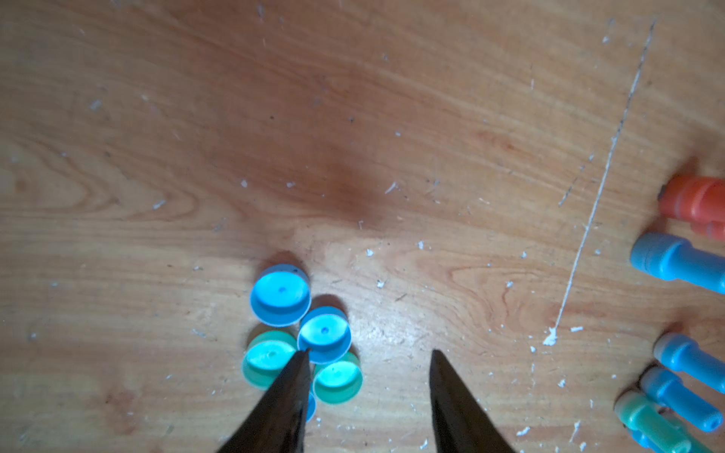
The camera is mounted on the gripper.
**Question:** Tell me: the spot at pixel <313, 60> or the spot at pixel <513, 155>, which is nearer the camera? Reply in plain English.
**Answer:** That's the spot at pixel <313, 60>.

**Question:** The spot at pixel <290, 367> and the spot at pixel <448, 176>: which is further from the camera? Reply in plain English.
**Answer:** The spot at pixel <448, 176> is further.

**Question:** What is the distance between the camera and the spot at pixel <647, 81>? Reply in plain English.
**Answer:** I'd estimate 0.136 m.

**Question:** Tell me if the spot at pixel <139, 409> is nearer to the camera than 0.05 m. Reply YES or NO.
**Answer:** NO

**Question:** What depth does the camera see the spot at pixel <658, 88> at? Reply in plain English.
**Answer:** Maybe 0.139 m.

